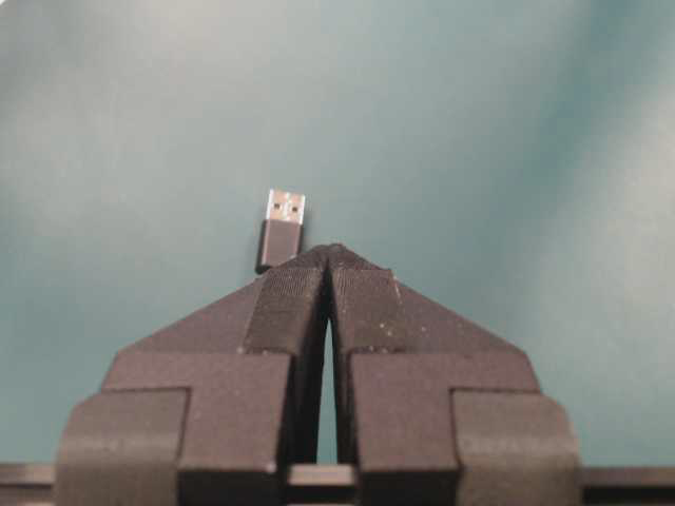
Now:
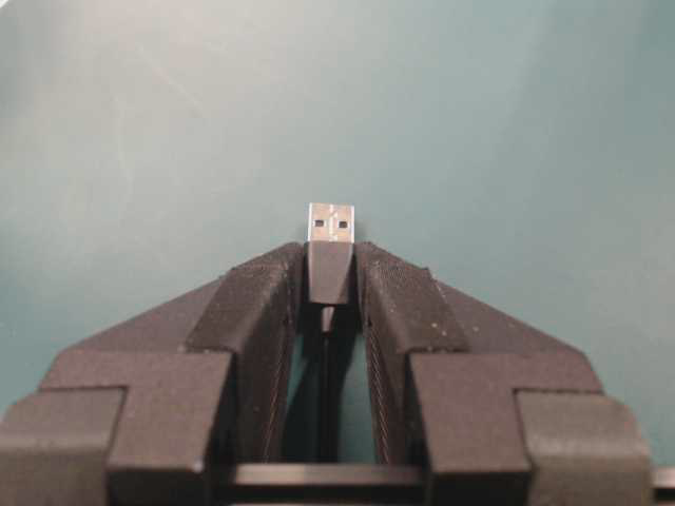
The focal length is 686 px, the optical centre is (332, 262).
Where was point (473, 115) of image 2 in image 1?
[357, 208]
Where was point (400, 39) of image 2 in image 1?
[312, 151]
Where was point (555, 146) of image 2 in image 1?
[409, 235]
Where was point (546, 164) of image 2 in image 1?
[402, 247]
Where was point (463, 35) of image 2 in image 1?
[357, 153]
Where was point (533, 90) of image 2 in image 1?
[399, 196]
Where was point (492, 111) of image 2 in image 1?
[370, 207]
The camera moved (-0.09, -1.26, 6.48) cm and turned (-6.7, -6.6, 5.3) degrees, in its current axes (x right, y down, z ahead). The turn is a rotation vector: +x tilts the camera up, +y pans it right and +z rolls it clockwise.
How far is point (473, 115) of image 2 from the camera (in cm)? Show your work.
Match in image 1: (357, 208)
Lens distortion: small
Corrected for the turn = (357, 208) rotated by (6.7, 6.6, -5.3) degrees = (429, 119)
Shift in x = 429 - 473 = -44 px
Pixels from centre = 429 - 332 = 97 px
Depth = (focal length * move right - pixels from centre * move ahead) / shift = (686 * (-0.09) - 97 * 6.48) / (-44) = (-61.74 - 628.56) / (-44) = -690.3 / (-44) = 15.7 cm
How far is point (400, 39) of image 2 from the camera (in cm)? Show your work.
Match in image 1: (312, 151)
Lens distortion: small
Corrected for the turn = (312, 151) rotated by (6.7, 6.6, -5.3) degrees = (377, 65)
Shift in y = 65 - 39 = 26 px
Pixels from centre = 65 - 262 = -197 px
Depth = (focal length * move down - pixels from centre * move ahead) / shift = (686 * (-1.26) - (-197) * 6.48) / 26 = (-864.36 - (-1276.56)) / 26 = 412.2 / 26 = 15.9 cm
